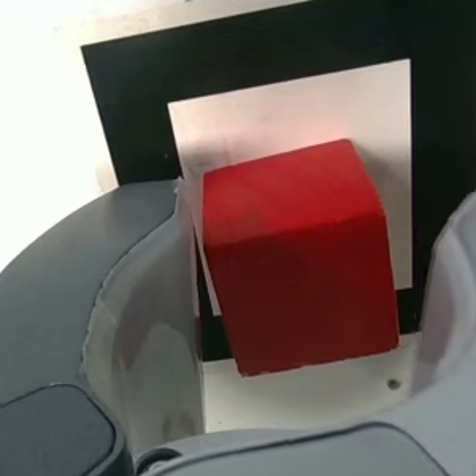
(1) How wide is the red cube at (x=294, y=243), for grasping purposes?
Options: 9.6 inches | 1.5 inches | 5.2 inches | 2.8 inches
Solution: 1.5 inches
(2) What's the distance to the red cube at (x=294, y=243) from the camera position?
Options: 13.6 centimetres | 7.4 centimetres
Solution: 13.6 centimetres
